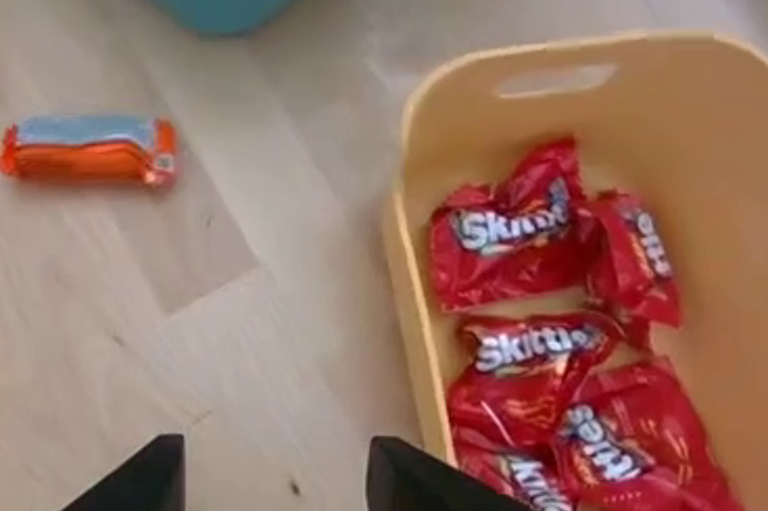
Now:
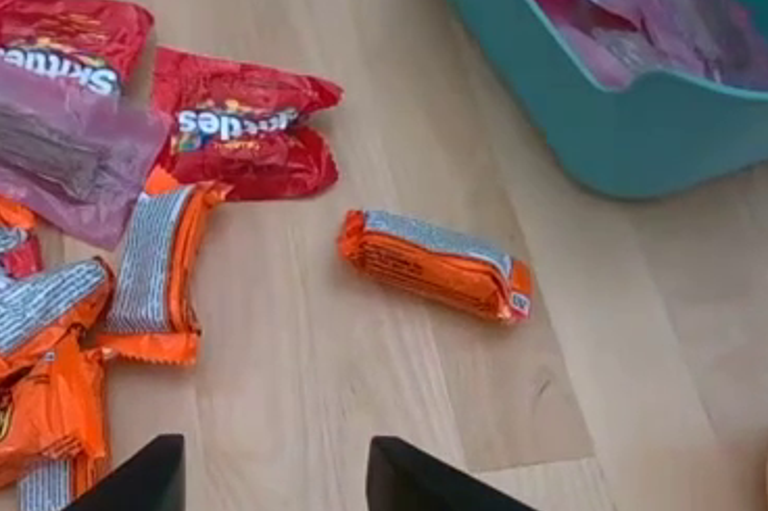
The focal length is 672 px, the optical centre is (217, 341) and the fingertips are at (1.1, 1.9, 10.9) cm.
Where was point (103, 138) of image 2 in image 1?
out of view
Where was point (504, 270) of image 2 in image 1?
[142, 139]
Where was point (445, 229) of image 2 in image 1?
[85, 118]
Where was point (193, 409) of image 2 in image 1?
out of view
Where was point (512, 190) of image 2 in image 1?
[141, 56]
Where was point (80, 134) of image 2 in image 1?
out of view
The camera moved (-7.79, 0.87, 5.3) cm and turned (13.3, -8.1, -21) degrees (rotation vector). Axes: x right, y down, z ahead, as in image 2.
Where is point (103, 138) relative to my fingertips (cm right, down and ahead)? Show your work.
Same point in image 1: out of view, so can't triangulate
Depth by eye ≈ 28.1 cm
Right of the camera = (x - centre x) × depth / focal length = (103 - 217) × 28.1 / 672 = -4.8 cm
Down from the camera = (y - centre y) × depth / focal length = (138 - 341) × 28.1 / 672 = -8.5 cm
From the fingertips = (right, down, depth) - fingertips = (-4.8, -8.5, 28.1) - (1.1, 1.9, 10.9) = (-5.9, -10.4, 17.2) cm
Is that point where the fingertips would close? no
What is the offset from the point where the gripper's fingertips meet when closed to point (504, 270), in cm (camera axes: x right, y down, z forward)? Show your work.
Same point in image 1: (142, 139)
Lens distortion: small
Without the rotation = (142, 139) rotated by (-13.3, 8.1, 21) degrees = (283, 302)
Shift in x = 283 - 504 = -221 px
Pixels from centre = 283 - 217 = 66 px
Depth = (focal length × move right - pixels from centre × move ahead) / shift = (672 × (-7.79) - 66 × 5.3) / (-221) = (-5234.88 - 349.8) / (-221) = -5584.68 / (-221) = 25.3 cm
Right of the camera = (x - centre x) × depth / focal length = (504 - 217) × 25.3 / 672 = 10.8 cm
Down from the camera = (y - centre y) × depth / focal length = (270 - 341) × 25.3 / 672 = -2.7 cm
From the fingertips = (right, down, depth) - fingertips = (10.8, -2.7, 25.3) - (1.1, 1.9, 10.9) = (9.7, -4.6, 14.4) cm
Is that point where the fingertips would close? no
